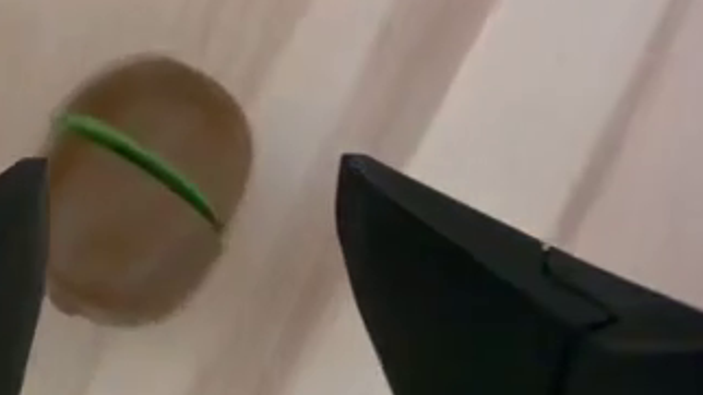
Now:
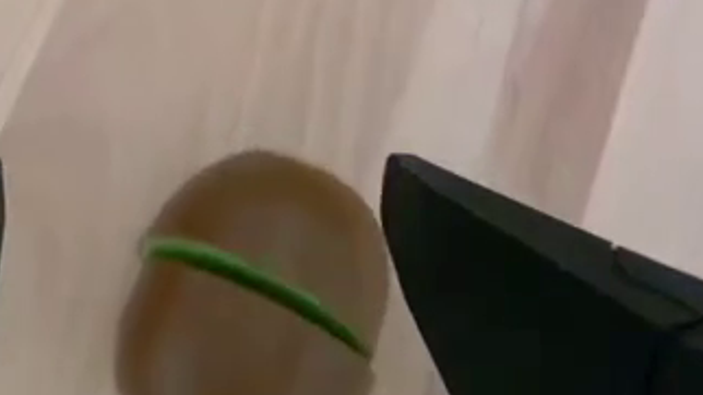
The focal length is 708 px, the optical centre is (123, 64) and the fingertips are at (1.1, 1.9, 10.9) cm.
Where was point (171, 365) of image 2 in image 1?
[65, 216]
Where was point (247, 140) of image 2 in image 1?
[156, 45]
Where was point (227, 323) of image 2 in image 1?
[115, 188]
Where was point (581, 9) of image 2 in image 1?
out of view
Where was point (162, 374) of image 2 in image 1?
[57, 222]
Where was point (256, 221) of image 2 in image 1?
[152, 112]
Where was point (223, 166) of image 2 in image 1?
[131, 64]
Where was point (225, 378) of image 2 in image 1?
[106, 232]
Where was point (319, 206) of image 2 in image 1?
[206, 107]
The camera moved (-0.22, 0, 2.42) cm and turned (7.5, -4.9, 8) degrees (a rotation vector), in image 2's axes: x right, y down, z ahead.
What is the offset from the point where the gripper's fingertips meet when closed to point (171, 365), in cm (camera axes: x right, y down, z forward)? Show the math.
Same point in image 1: (65, 216)
Lens distortion: small
Corrected for the turn = (65, 216) rotated by (-7.5, 4.9, -8) degrees = (154, 318)
Shift in y = 318 − 365 = -47 px
Pixels from centre = 318 − 64 = 254 px
Depth = (focal length × move down − pixels from centre × move ahead) / shift = (708 × 0 − 254 × 2.42) / (-47) = (0 − 614.68) / (-47) = -614.68 / (-47) = 13.1 cm
Right of the camera = (x − centre x) × depth / focal length = (171 − 123) × 13.1 / 708 = 0.9 cm
Down from the camera = (y − centre y) × depth / focal length = (365 − 64) × 13.1 / 708 = 5.6 cm
From the fingertips = (right, down, depth) − fingertips = (0.9, 5.6, 13.1) − (1.1, 1.9, 10.9) = (-0.2, 3.7, 2.2) cm
Would closing now pinch that exact spot? no
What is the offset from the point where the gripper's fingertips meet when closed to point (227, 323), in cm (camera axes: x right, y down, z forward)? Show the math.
Same point in image 1: (115, 188)
Lens distortion: small
Corrected for the turn = (115, 188) rotated by (-7.5, 4.9, -8) degrees = (201, 282)
Shift in y = 282 − 323 = -41 px
Pixels from centre = 282 − 64 = 218 px
Depth = (focal length × move down − pixels from centre × move ahead) / shift = (708 × 0 − 218 × 2.42) / (-41) = (0 − 527.56) / (-41) = -527.56 / (-41) = 12.9 cm
Right of the camera = (x − centre x) × depth / focal length = (227 − 123) × 12.9 / 708 = 1.9 cm
Down from the camera = (y − centre y) × depth / focal length = (323 − 64) × 12.9 / 708 = 4.7 cm
From the fingertips = (right, down, depth) − fingertips = (1.9, 4.7, 12.9) − (1.1, 1.9, 10.9) = (0.8, 2.8, 2.0) cm
Would closing now pinch that exact spot? no
